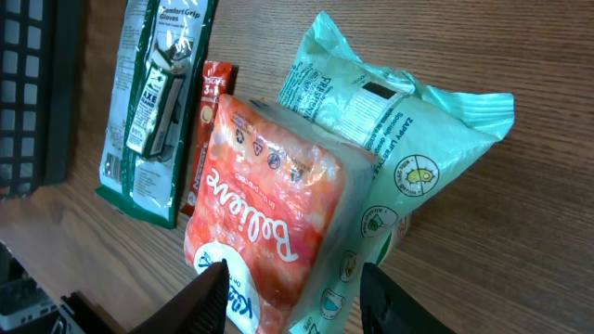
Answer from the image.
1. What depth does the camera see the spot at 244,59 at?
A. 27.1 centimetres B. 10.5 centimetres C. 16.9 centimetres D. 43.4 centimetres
A
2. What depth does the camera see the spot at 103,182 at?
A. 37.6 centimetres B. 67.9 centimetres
A
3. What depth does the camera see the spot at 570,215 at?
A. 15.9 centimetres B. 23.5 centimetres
A
